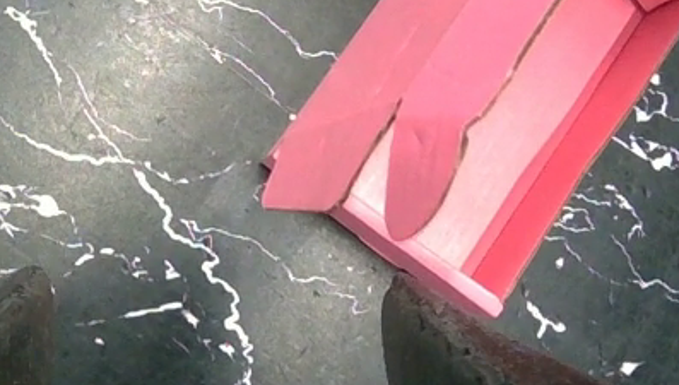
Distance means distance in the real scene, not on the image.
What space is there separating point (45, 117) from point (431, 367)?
148mm

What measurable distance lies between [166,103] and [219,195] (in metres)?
0.033

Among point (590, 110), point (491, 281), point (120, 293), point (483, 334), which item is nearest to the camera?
point (483, 334)

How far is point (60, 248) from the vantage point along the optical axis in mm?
210

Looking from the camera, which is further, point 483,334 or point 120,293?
point 120,293

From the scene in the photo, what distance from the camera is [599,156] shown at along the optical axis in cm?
26.3

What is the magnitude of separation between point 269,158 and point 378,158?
35mm

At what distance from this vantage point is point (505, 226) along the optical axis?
0.249 meters

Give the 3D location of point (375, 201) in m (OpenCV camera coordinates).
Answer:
(0.010, 0.003, 0.235)

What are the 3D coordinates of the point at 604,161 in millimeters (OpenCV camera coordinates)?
(87, -10, 263)

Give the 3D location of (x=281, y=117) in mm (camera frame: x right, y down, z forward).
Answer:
(-19, -24, 232)

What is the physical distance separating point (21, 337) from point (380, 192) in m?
0.137

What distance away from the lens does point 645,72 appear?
0.246m

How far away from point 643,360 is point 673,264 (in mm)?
34

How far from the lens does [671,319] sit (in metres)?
0.268

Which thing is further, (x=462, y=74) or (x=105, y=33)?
(x=105, y=33)

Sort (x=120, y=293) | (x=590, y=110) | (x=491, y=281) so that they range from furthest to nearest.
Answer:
(x=590, y=110) > (x=491, y=281) > (x=120, y=293)

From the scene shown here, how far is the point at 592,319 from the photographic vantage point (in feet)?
0.852

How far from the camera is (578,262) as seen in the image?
0.850ft

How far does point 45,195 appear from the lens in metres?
0.209

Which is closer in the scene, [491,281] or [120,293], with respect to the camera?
[120,293]

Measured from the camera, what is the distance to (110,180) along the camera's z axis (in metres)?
0.215

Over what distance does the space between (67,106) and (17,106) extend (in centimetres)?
1.5
